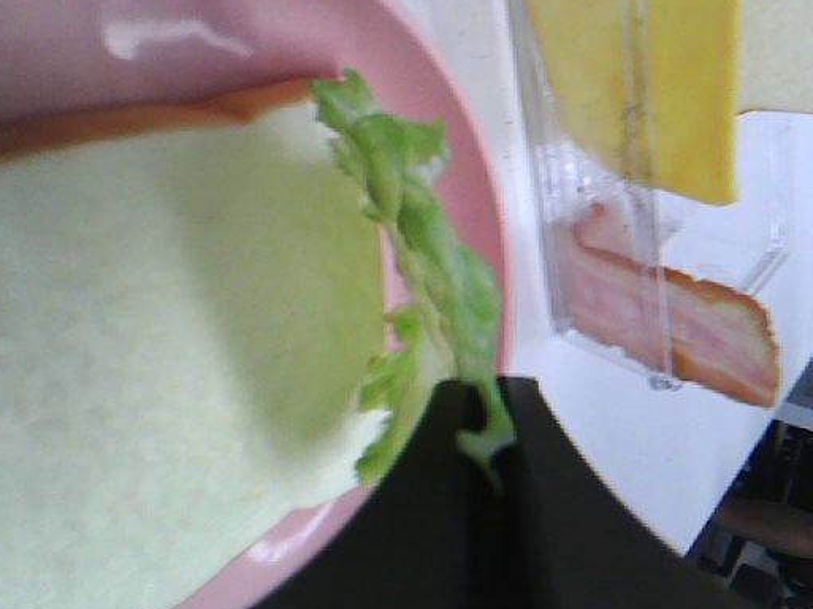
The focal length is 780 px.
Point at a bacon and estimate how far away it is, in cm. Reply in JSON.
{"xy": [721, 346], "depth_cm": 26.4}
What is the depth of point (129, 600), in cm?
15.6
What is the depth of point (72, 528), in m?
0.144
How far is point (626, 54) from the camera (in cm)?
24.2
